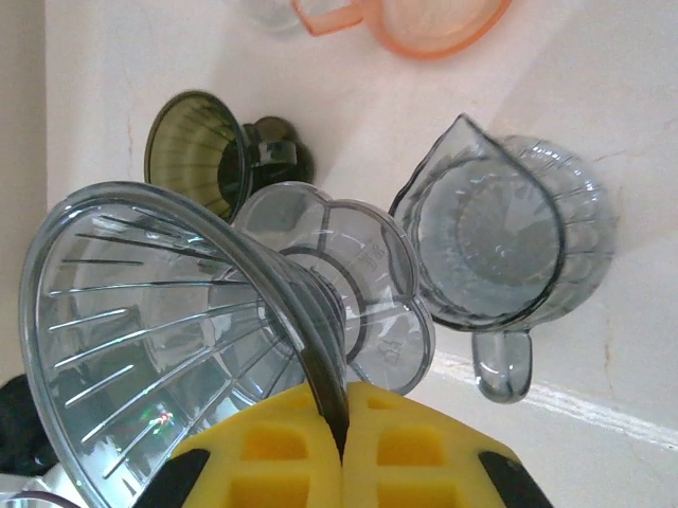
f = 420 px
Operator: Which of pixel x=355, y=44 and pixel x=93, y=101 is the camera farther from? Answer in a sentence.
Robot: Comparing pixel x=93, y=101 and pixel x=355, y=44, the more distant object is pixel x=93, y=101.
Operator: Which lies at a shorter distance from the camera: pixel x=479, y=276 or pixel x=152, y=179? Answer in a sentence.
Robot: Pixel x=479, y=276 and pixel x=152, y=179 differ in depth, and the closer of them is pixel x=479, y=276.
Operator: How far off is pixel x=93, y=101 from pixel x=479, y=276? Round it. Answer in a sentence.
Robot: Pixel x=479, y=276 and pixel x=93, y=101 sit about 49 cm from each other.
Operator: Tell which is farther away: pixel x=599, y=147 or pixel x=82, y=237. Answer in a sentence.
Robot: Given pixel x=599, y=147 and pixel x=82, y=237, the farther one from the lens is pixel x=599, y=147.
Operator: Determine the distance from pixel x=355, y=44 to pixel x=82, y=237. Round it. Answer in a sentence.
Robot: The distance separating pixel x=355, y=44 and pixel x=82, y=237 is roughly 25 cm.
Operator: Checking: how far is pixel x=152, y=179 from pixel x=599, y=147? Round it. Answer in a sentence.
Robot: The real-world distance between pixel x=152, y=179 and pixel x=599, y=147 is approximately 30 cm.
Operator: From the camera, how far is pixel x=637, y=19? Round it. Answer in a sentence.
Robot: The camera depth at pixel x=637, y=19 is 21 cm.
